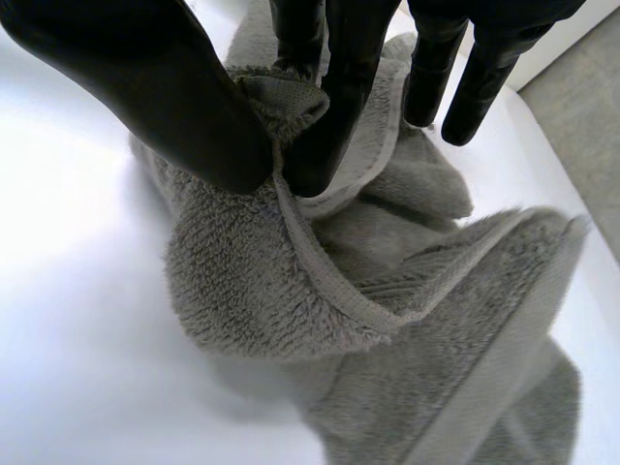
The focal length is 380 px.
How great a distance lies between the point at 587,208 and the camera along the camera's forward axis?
689 millimetres

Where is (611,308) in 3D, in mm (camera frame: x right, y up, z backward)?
(406, -106, -503)

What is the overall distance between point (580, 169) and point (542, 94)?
222 millimetres

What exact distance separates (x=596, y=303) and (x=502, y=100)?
45.3cm

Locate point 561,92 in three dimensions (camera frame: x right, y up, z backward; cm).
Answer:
(54.3, 29.2, -80.6)

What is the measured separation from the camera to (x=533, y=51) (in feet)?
2.653

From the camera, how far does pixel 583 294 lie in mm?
478

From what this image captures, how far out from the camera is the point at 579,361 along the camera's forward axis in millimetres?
392

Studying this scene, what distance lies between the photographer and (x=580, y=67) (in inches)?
30.85

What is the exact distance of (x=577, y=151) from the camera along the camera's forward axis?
0.737 meters

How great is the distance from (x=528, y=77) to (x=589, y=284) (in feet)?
1.841

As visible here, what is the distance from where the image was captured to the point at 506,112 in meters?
0.724

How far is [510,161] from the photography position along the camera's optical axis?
0.584 meters

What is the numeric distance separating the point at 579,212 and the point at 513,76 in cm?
37.2

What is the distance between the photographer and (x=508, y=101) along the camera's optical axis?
0.785m

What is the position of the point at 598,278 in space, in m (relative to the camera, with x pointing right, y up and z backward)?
(0.410, -0.069, -0.532)
